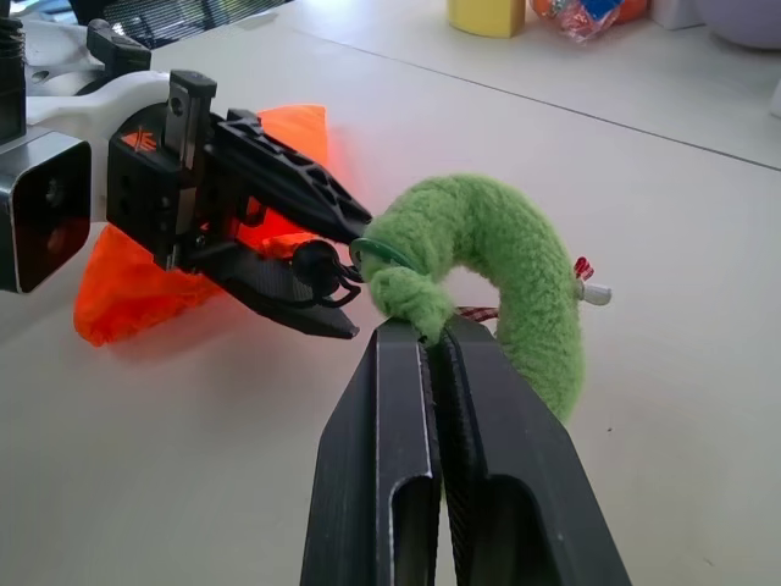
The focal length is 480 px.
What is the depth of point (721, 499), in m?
0.14
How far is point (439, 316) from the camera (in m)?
0.09
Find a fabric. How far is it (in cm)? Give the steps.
Location: (467, 220)
Endpoints: (382, 215), (579, 328)
Apparent size = √((579 − 382)² + (328 − 215)²) = 227 px
Actual size ≈ 5.5 cm
Distance = focal length × actual size ÷ apparent size = 480 × 5.5 ÷ 227 = 11.6 cm
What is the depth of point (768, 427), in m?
0.15
